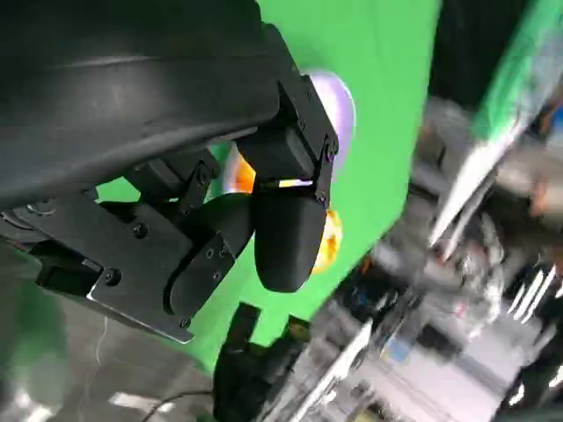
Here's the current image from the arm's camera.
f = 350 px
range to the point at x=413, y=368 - 4.16m
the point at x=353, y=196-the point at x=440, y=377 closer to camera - the point at x=353, y=196
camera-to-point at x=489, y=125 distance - 0.99m
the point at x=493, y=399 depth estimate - 3.88m
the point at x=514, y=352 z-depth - 3.99m
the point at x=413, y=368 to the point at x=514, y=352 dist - 1.16m
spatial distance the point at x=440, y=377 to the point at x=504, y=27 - 4.27m
